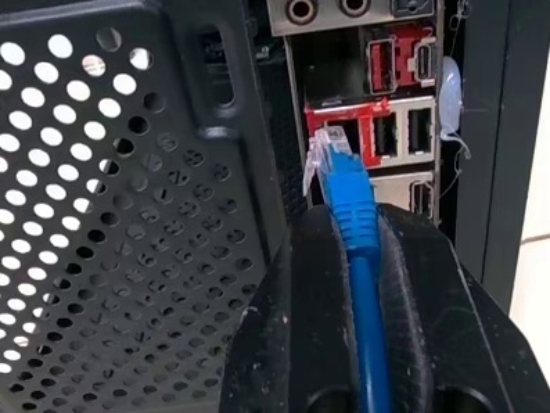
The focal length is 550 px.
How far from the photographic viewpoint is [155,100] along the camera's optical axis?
0.426ft

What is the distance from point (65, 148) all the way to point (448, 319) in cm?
10.5

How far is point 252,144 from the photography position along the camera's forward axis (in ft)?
0.451

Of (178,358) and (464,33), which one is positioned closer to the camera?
(464,33)

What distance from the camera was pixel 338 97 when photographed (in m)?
0.135

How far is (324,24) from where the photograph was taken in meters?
0.119

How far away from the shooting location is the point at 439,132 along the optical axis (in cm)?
13.9

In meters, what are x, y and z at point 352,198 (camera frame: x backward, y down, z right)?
(-0.096, -0.001, 0.014)

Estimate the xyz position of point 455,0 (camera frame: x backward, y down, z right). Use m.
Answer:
(-0.122, -0.048, 0.042)

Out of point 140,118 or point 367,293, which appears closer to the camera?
point 367,293

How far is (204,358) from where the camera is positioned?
0.188m

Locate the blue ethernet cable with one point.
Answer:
[366, 326]

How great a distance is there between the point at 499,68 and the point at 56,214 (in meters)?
0.119

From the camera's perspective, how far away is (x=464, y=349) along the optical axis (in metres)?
0.061

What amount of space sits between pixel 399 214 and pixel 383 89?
0.195 feet

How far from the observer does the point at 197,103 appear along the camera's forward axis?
0.130 meters

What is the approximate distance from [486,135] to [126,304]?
115 mm

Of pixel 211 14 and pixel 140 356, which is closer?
pixel 211 14
